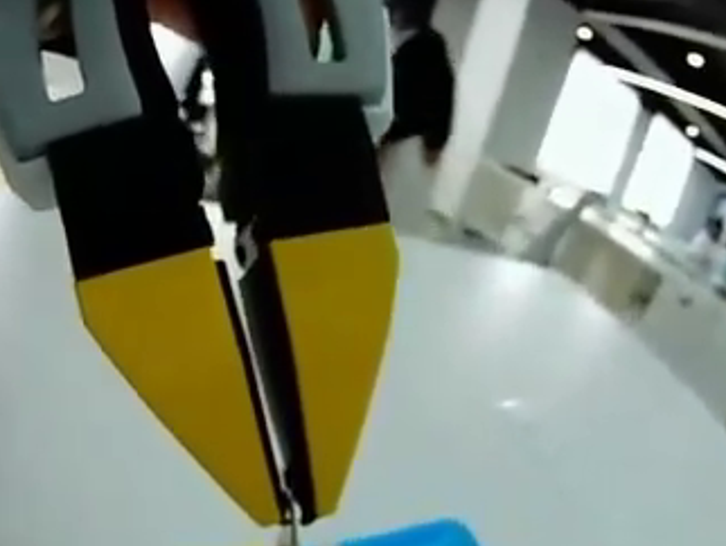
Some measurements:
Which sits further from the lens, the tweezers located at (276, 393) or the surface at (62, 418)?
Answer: surface at (62, 418)
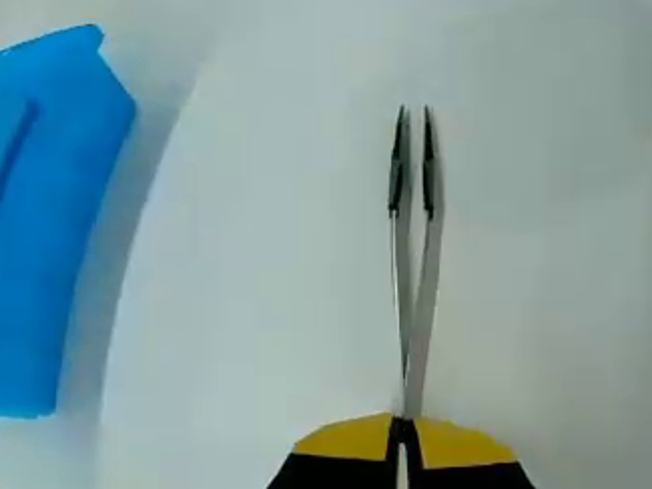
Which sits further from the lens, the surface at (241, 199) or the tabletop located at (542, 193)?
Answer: surface at (241, 199)
